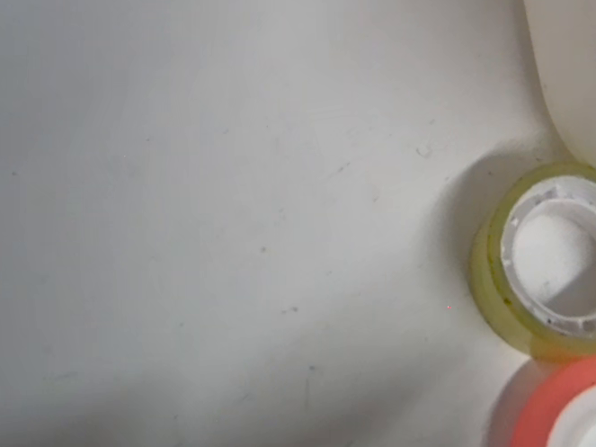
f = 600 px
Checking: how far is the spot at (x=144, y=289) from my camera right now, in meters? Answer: 0.150
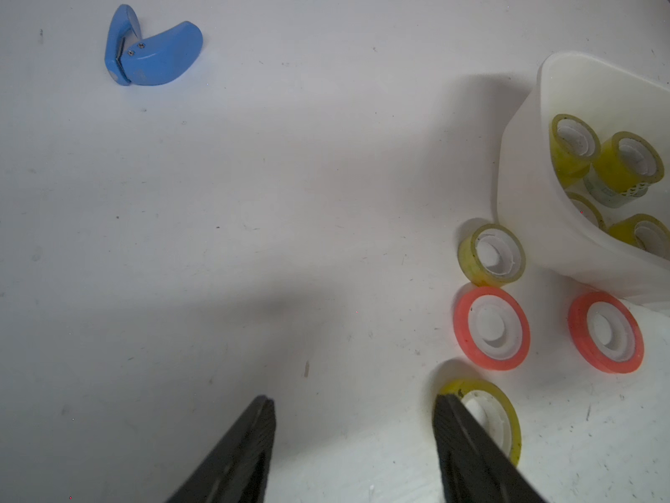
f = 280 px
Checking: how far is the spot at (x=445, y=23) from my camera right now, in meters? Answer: 0.304
